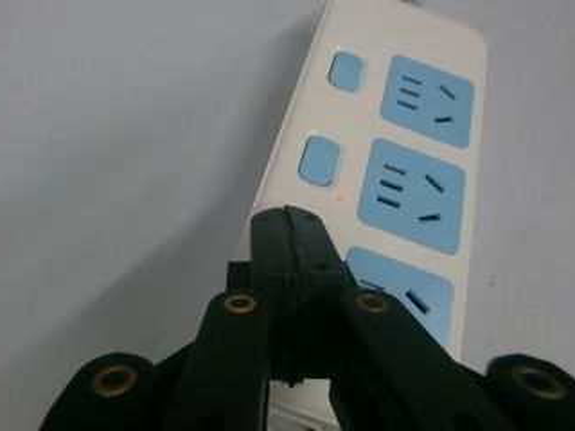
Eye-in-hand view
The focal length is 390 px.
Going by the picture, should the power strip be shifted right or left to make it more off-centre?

Right

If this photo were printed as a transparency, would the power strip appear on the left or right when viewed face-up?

Right

